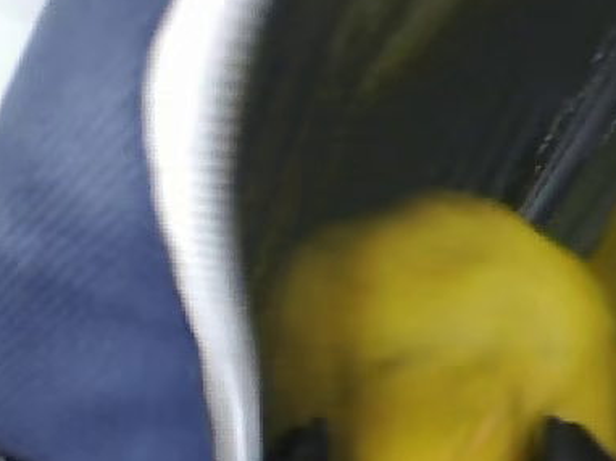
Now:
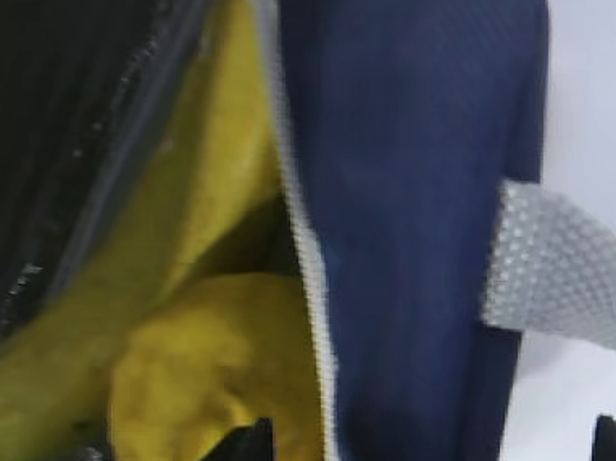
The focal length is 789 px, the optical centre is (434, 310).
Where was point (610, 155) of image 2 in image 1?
out of view
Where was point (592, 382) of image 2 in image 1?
out of view
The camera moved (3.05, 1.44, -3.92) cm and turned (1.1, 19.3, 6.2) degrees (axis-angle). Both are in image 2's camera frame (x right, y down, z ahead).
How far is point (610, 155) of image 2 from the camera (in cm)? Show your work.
Same point in image 1: out of view, so can't triangulate
Estimated depth ~ 32.2 cm
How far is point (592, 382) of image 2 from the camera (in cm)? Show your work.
Same point in image 1: out of view, so can't triangulate
Estimated depth ~ 31.5 cm
